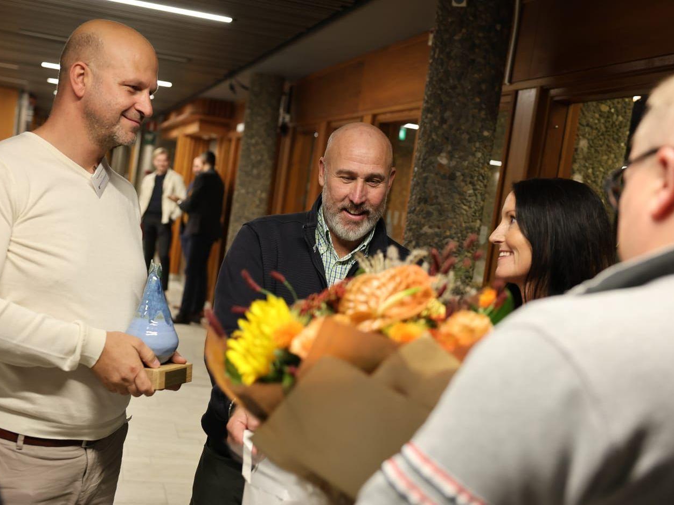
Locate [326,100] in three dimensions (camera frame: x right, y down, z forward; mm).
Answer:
(-127, -1888, 9062)

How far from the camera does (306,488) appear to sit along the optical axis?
1006 mm

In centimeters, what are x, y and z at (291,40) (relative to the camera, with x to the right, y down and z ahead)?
(-49, -225, 774)

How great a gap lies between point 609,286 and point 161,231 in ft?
35.9

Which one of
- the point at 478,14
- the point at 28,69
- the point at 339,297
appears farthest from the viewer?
the point at 28,69

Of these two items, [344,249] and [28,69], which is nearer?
[344,249]

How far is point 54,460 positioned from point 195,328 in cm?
755

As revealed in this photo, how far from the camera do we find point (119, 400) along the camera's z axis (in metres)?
2.03

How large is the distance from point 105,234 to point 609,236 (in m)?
1.48

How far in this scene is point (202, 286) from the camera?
31.2ft

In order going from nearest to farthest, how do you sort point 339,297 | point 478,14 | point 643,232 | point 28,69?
point 643,232, point 339,297, point 478,14, point 28,69

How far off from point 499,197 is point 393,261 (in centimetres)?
411

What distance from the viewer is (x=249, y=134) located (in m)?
10.1

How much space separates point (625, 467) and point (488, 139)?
3.91m

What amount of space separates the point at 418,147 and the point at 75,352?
308 centimetres

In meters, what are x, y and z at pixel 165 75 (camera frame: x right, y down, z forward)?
(-2.70, -2.79, 11.48)

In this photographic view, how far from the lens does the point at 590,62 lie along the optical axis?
14.4 feet

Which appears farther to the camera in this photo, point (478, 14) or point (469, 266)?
point (478, 14)

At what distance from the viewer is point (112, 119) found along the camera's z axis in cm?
199

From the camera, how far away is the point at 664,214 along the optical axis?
32.1 inches

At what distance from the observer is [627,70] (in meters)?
4.09

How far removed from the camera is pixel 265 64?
30.6 ft
